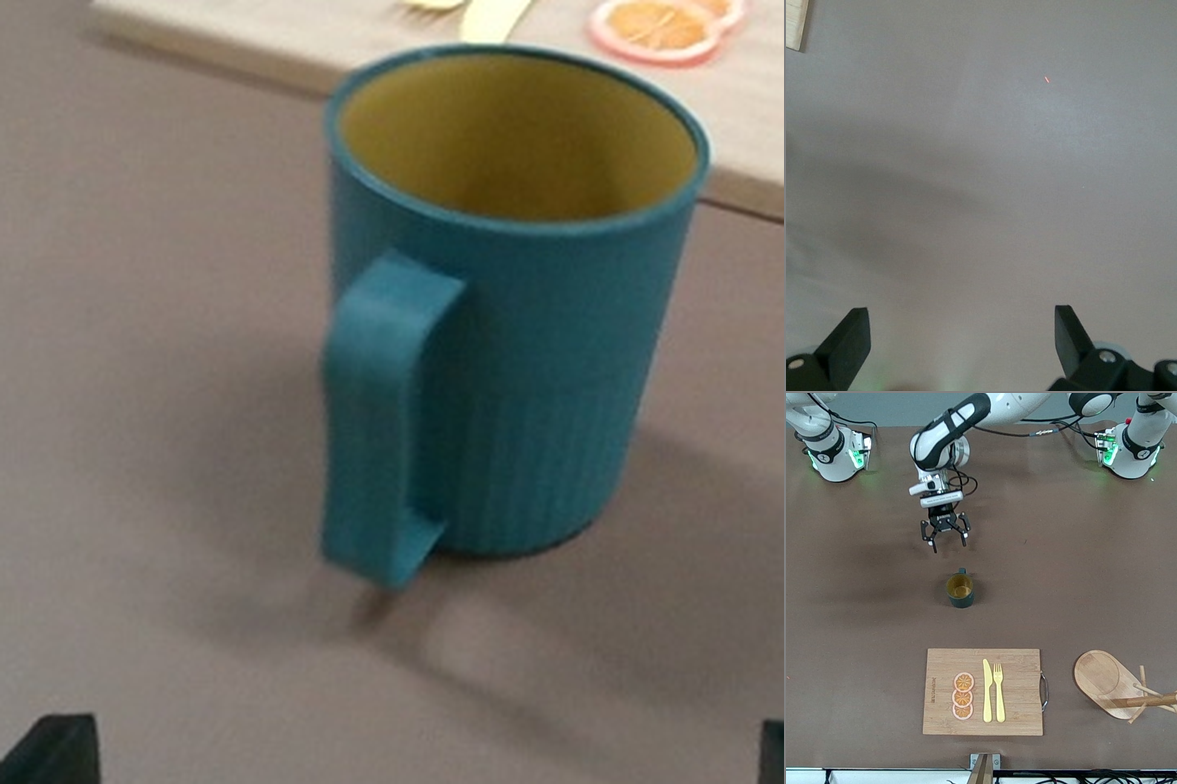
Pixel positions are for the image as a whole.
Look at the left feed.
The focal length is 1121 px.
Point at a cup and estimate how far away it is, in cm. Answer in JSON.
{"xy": [509, 306], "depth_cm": 21.8}
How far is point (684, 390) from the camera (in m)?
0.329
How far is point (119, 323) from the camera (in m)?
0.324
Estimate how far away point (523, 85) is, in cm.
26.9
